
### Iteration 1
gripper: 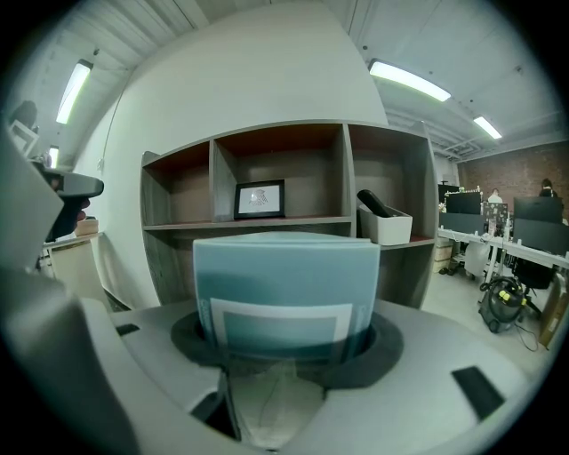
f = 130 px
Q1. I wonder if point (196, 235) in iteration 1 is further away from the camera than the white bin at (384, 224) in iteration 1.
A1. Yes

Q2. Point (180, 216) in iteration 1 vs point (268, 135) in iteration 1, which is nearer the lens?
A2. point (268, 135) in iteration 1


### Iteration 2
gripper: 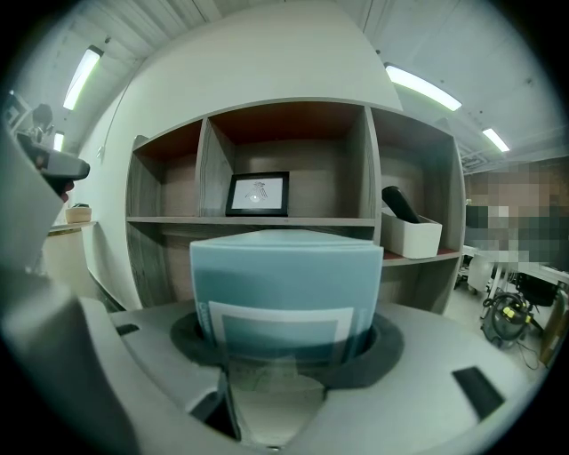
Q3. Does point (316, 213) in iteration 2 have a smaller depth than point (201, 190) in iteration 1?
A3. Yes

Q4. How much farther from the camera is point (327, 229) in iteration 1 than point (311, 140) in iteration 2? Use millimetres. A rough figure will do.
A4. 68

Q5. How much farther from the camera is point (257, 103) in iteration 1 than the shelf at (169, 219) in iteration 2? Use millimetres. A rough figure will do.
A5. 156

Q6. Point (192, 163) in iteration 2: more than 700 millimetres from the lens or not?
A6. No

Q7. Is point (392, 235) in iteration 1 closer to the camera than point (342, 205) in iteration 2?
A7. Yes

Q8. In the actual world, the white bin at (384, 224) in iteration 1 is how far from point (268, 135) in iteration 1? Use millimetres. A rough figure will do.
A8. 330

